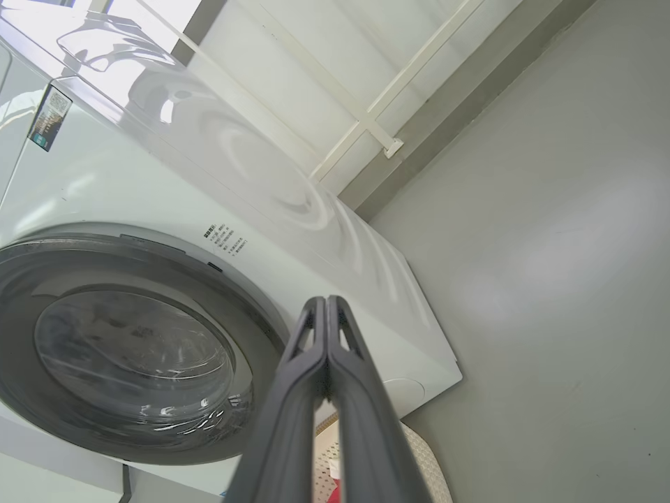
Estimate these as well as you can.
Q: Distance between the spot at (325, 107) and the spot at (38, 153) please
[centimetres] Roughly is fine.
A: They're about 100 centimetres apart.
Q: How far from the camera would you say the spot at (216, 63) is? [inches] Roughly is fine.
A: It's roughly 43 inches from the lens.
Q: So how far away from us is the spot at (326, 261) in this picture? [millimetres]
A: Maybe 477 millimetres.
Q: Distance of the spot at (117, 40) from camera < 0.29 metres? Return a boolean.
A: False
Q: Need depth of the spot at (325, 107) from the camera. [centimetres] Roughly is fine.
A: Estimated at 120 centimetres.
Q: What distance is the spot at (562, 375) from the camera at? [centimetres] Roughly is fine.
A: 50 centimetres.
